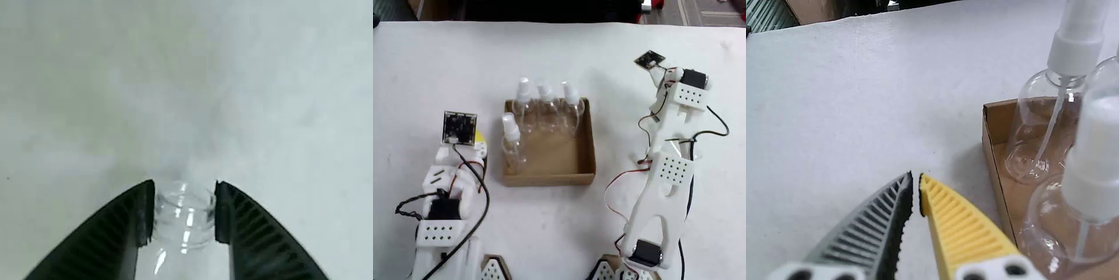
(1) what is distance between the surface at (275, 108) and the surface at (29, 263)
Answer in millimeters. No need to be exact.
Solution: roughly 111mm
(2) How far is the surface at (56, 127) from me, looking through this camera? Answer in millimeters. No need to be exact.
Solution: roughly 142mm
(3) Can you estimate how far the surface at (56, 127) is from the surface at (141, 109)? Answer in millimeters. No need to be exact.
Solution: roughly 30mm
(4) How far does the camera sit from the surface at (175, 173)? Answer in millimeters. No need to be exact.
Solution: roughly 151mm
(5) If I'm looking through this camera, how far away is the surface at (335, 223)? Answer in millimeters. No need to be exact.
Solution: roughly 163mm
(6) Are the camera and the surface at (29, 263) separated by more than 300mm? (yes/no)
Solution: no
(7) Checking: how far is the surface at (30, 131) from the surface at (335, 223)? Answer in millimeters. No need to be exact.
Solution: roughly 124mm
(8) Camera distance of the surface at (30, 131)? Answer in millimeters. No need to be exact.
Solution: roughly 141mm
